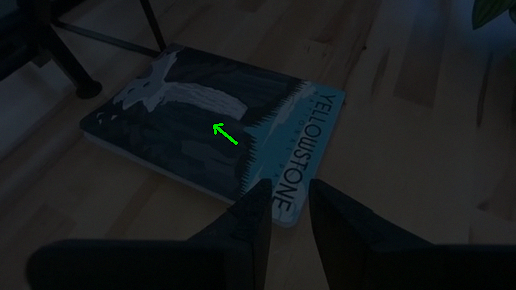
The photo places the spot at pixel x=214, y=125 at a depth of 9.6 inches.
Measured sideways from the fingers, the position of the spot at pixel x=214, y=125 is 2.1 inches left.
